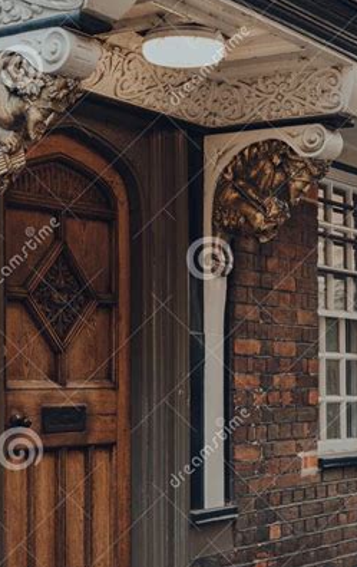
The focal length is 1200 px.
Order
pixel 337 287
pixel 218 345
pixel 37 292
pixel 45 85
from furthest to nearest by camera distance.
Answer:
pixel 337 287 > pixel 218 345 > pixel 37 292 > pixel 45 85

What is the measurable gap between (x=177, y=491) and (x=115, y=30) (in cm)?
233

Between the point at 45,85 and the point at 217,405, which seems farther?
the point at 217,405

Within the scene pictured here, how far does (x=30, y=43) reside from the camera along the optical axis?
14.5ft

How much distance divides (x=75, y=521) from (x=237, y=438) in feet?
4.26

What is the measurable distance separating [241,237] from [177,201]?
666 millimetres

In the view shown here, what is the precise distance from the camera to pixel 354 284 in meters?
8.34

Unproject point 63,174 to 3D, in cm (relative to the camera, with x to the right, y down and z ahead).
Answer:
(-55, -52, 576)

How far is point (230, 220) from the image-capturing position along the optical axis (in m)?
6.54

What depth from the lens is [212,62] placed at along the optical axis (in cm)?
569

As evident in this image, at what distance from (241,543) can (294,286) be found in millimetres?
1627

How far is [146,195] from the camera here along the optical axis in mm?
6145

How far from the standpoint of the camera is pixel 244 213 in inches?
257

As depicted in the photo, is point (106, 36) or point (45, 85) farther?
point (106, 36)

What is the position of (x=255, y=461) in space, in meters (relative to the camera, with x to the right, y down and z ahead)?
(0.45, 1.02, 6.86)

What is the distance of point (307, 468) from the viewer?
739 cm

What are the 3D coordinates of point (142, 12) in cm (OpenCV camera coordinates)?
(-16, -117, 526)

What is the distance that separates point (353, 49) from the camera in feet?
19.1

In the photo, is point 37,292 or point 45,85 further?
point 37,292

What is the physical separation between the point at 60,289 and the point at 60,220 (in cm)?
33

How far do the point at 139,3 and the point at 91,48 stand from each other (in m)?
0.81

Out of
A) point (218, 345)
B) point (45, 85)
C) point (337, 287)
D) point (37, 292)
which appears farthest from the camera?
point (337, 287)

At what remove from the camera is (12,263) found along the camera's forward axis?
17.4 ft
